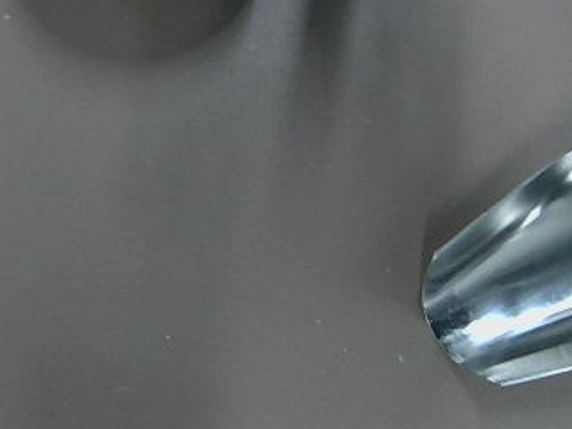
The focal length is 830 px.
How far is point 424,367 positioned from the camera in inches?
16.33

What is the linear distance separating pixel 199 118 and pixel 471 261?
15.4 centimetres

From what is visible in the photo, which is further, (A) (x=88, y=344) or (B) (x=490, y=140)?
(B) (x=490, y=140)

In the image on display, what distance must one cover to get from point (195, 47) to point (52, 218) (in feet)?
0.383

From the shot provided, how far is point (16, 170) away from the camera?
1.370 feet

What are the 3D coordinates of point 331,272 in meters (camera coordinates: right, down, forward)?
(0.023, 0.029, 0.419)

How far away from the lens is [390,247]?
0.423 m

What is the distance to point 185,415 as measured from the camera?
1.326 ft

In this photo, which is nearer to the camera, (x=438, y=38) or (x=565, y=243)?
(x=565, y=243)

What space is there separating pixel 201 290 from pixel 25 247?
0.298 ft

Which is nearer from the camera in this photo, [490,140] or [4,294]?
[4,294]

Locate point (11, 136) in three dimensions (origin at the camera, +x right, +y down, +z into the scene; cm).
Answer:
(-14.2, -4.0, 42.0)

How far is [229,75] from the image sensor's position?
0.432 m

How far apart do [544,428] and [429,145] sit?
0.488 feet

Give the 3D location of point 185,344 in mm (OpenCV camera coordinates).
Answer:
(-50, 64, 410)

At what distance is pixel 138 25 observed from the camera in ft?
1.424

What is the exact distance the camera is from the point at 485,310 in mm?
406

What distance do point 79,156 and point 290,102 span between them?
0.371 feet

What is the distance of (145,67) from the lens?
1.413 ft

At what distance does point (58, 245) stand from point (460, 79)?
8.90 inches

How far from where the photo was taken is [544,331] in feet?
1.315
